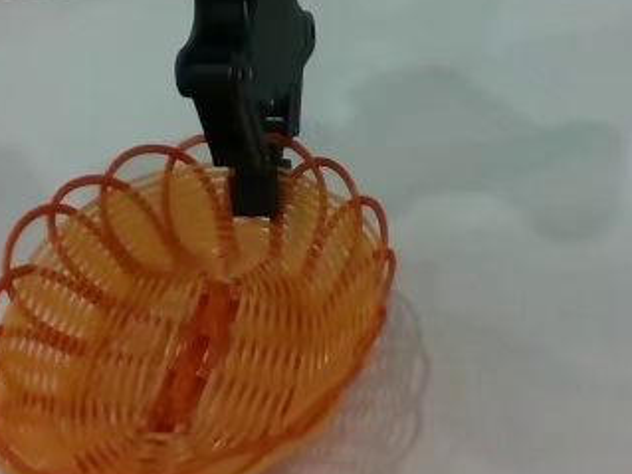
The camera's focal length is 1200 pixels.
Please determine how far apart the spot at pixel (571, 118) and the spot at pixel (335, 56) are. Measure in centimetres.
Measured in 3D, the distance from the spot at pixel (571, 118) to the spot at pixel (335, 56) is 13.9 centimetres.

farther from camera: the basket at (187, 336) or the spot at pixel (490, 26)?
Of the basket at (187, 336) and the spot at pixel (490, 26), the more distant from the viewpoint is the spot at pixel (490, 26).

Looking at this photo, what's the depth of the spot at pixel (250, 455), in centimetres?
The distance from the camera to the spot at pixel (250, 455) is 39.6 centimetres.

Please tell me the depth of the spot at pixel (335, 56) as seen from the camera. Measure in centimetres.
The depth of the spot at pixel (335, 56) is 67.1 centimetres.

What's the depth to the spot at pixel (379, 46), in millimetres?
From the lens, the spot at pixel (379, 46) is about 681 millimetres away.

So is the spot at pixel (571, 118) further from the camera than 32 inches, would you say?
No

